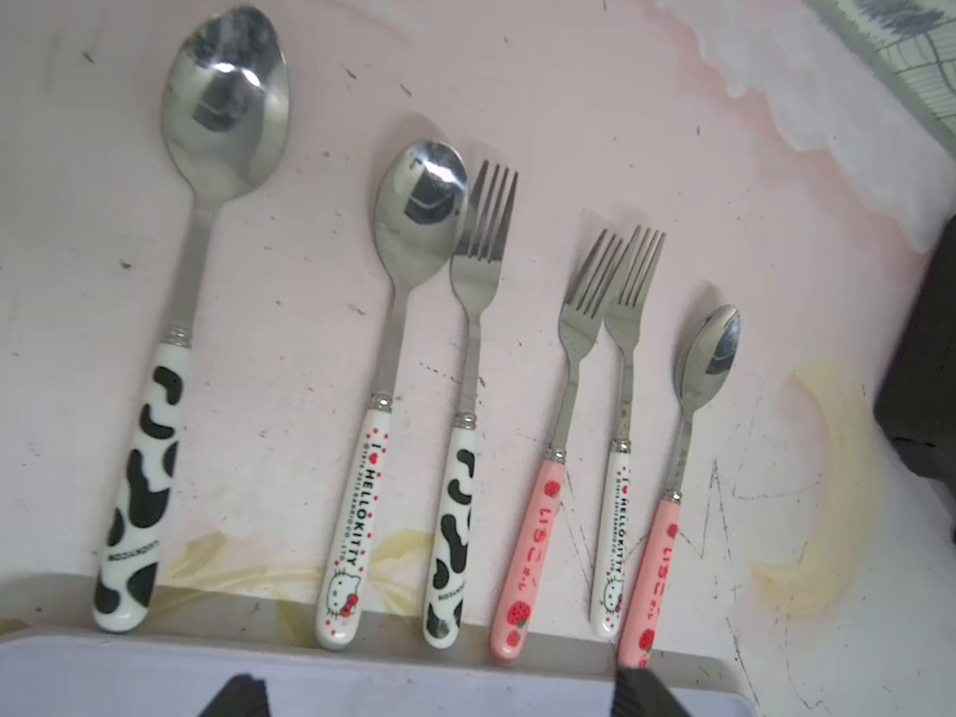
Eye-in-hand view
Which way could the cow-patterned fork at (465,420) slide in the image and risk hitting the cow-patterned spoon at (177,335), right or left? left
Which border of the image, left or right, is nearer to the cow-patterned spoon at (177,335)? left
